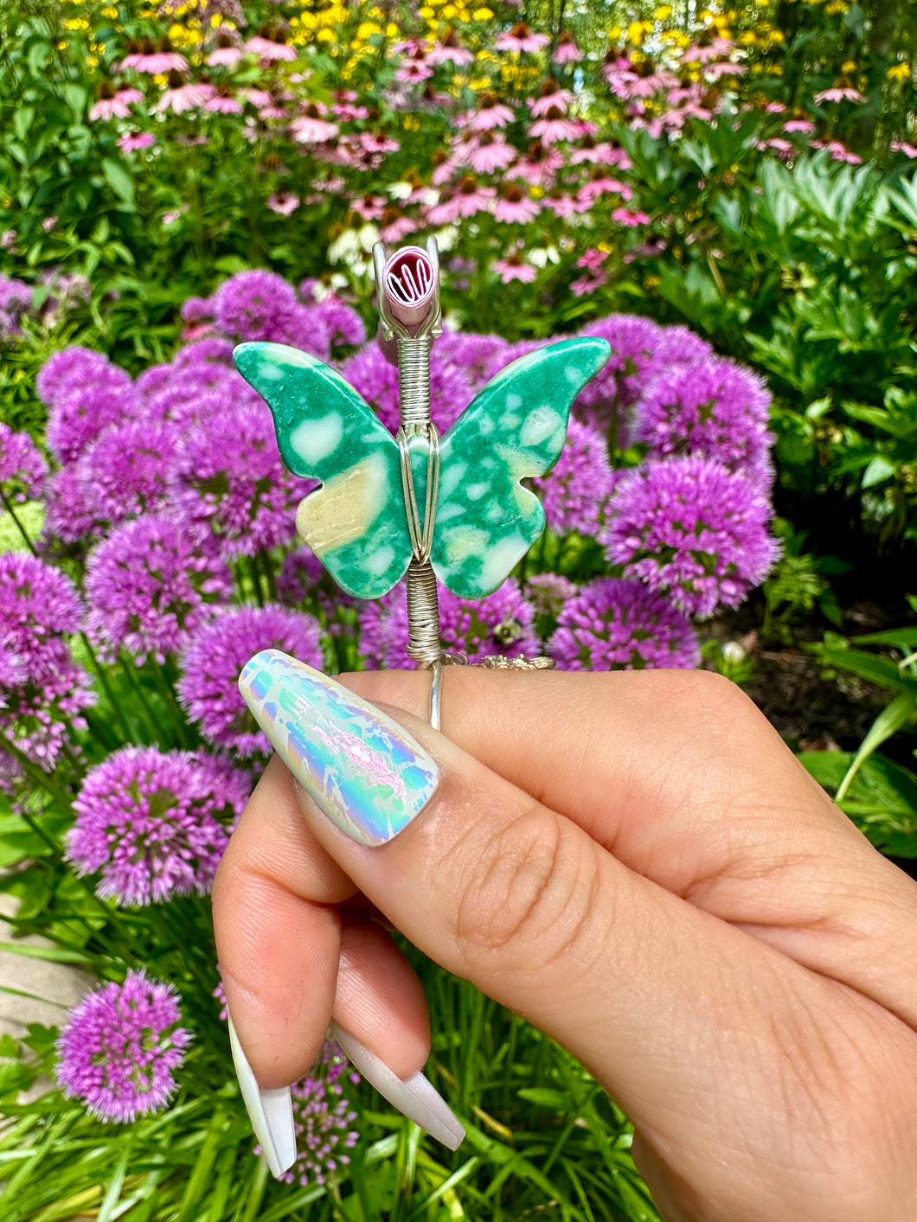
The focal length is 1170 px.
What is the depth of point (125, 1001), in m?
0.21
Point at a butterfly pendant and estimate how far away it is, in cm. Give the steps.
Pixel: (464, 466)
Edge pixels: (292, 470), (556, 458)
Size in the image = √((556 − 292)² + (470 − 458)²) = 264 px
Real size ≈ 3.3 cm
Distance from the camera = focal length × real size / size in the image = 1170 × 3.3 / 264 = 14.6 cm
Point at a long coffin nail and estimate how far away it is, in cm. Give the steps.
Pixel: (339, 747)
Edge pixels: (251, 662), (412, 818)
Size in the image = √((412 − 251)² + (818 − 662)²) = 224 px
Real size ≈ 2.6 cm
Distance from the camera = focal length × real size / size in the image = 1170 × 2.6 / 224 = 13.6 cm
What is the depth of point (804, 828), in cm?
14.6
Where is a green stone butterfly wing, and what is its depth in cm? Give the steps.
Pixel: (503, 461)
Edge pixels: (450, 588), (561, 341)
Size in the image = √((561 − 450)² + (588 − 341)²) = 271 px
Real size ≈ 3.4 cm
Distance from the camera = focal length × real size / size in the image = 1170 × 3.4 / 271 = 14.7 cm
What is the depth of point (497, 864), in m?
0.14
